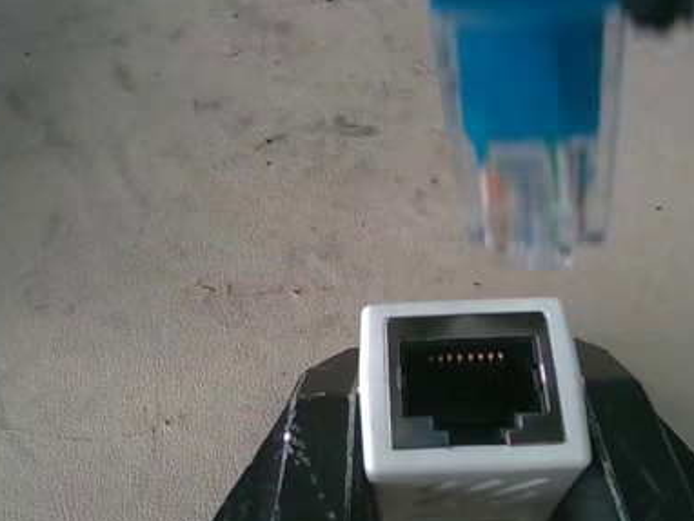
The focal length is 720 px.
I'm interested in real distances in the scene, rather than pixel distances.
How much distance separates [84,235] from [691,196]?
4.07 inches

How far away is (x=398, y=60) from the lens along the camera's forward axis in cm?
14.5

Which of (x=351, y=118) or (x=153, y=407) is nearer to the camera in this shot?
(x=153, y=407)

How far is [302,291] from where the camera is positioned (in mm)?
116

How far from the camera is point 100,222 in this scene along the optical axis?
12.6cm

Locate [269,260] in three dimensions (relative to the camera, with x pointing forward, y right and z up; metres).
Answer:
(0.120, -0.013, 0.000)

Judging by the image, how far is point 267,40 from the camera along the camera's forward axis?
15.1 cm

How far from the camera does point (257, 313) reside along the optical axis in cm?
11.4

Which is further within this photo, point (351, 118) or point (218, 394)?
point (351, 118)

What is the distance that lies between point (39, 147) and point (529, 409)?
102mm

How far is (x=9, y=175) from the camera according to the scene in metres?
0.134

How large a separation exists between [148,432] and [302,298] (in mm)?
31

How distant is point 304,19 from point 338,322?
0.237 feet

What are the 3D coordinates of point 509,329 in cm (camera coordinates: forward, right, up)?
(7.9, 1.8, -0.8)

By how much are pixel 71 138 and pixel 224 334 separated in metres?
0.054

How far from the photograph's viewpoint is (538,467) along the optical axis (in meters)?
0.069

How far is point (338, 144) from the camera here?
13.4 cm

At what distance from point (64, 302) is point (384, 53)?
77mm

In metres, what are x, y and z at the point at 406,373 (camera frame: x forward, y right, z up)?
(0.084, 0.007, -0.013)

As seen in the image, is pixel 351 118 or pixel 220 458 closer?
pixel 220 458

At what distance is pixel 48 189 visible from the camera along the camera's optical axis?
0.431ft
